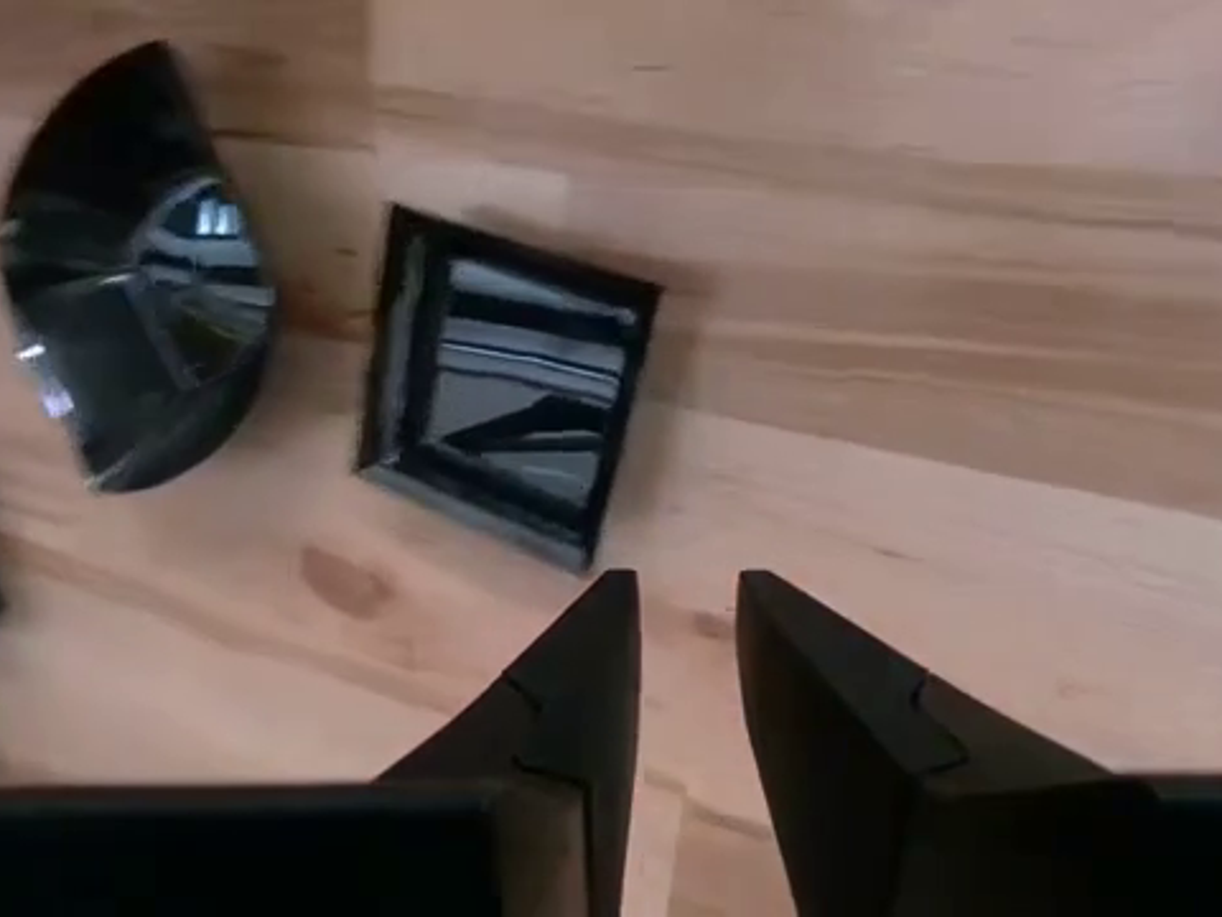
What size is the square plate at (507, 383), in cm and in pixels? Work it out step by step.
Physical size ≈ 6.2 cm
Edge pixels: (459, 518), (527, 246)
Size in the image = sqrt((527 - 459)^2 + (518 - 246)^2) = 280 px
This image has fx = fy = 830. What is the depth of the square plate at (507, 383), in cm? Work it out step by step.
Depth = focal length * physical size / size in the image = 830 * 6.2 / 280 = 18.4 cm
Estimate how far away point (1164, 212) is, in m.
0.131
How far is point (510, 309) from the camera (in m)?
0.171
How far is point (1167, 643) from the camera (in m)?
0.146
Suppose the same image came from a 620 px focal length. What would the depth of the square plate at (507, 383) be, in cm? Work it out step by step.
Depth = focal length * physical size / size in the image = 620 * 6.2 / 280 = 13.7 cm
